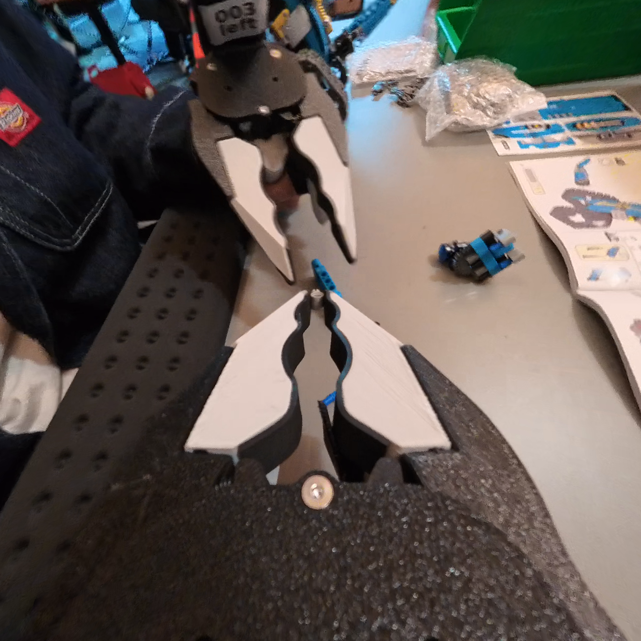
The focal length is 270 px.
What's the depth to the surface at (478, 233) in centimeters?
Answer: 25.6 centimeters
Estimate the distance between the camera and the surface at (348, 558). [centimeters]
Answer: 4.3 centimeters
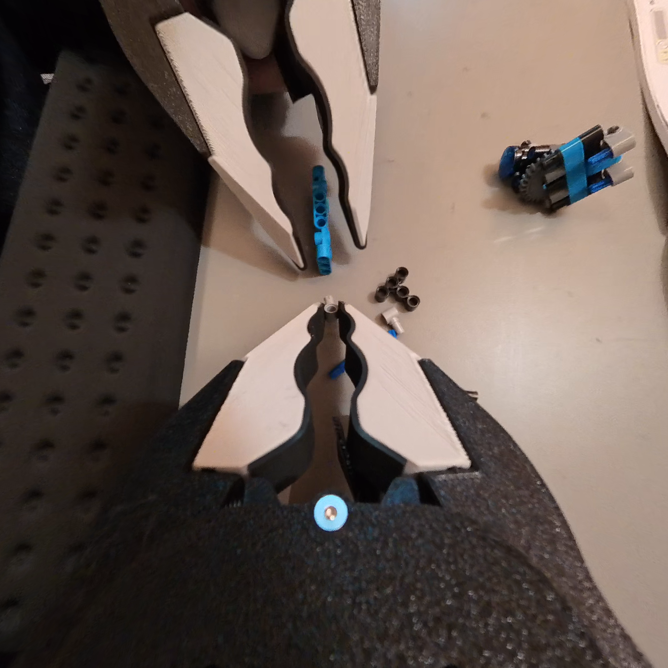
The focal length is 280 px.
What's the depth to the surface at (118, 154) in centimeters?
Answer: 16.6 centimeters
Estimate the distance between the camera and the surface at (489, 344). [centimeters]
Answer: 15.7 centimeters
